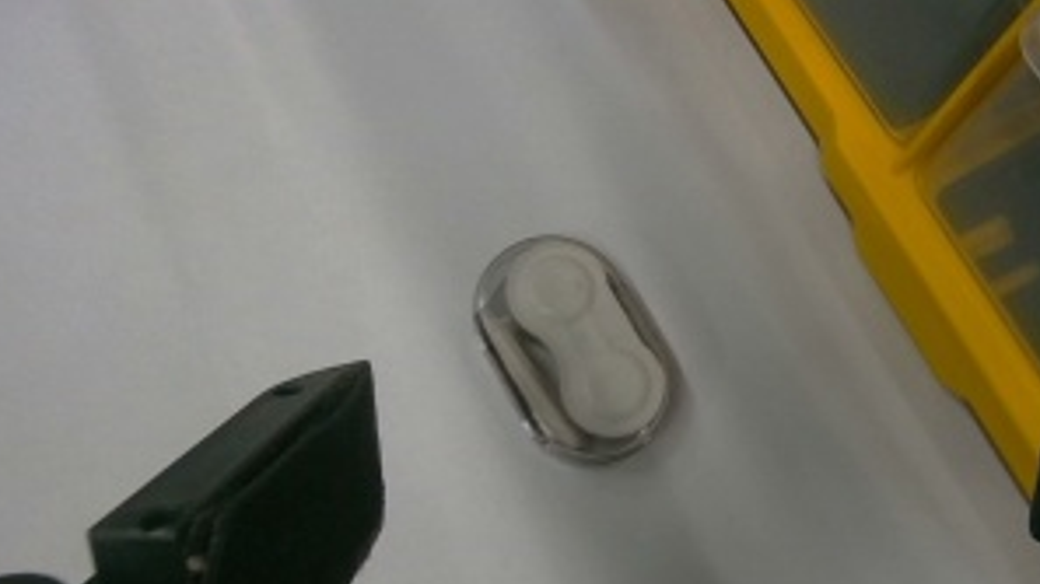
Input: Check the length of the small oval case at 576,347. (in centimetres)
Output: 6.4 centimetres
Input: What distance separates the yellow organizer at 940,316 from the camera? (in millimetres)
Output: 210 millimetres
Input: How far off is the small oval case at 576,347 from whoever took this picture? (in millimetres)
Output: 201 millimetres
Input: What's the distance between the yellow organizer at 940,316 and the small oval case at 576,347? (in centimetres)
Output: 10.1 centimetres
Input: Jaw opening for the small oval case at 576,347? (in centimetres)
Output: 4.0 centimetres
